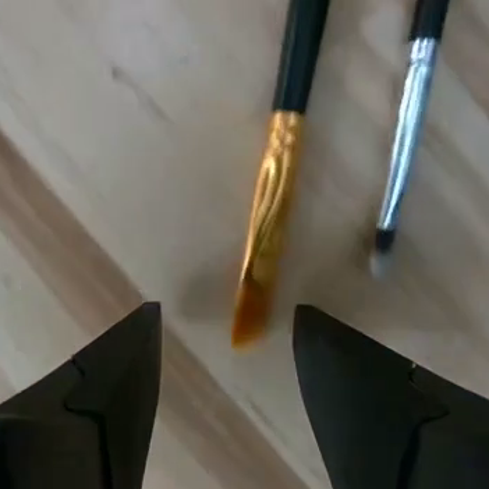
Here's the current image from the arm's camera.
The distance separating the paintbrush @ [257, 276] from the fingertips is 1.5 cm.
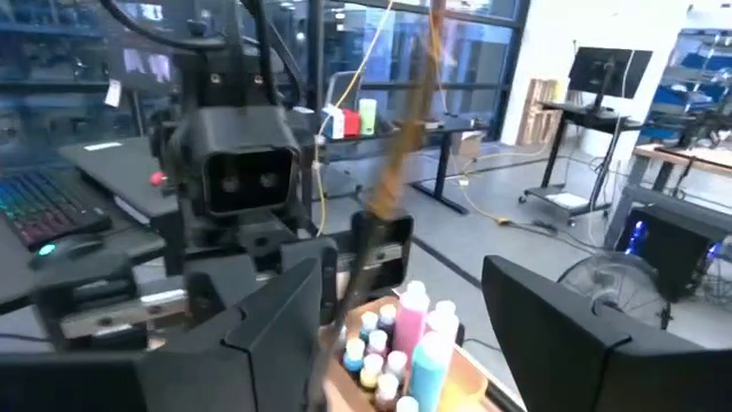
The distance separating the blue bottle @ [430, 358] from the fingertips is 44.4 cm.
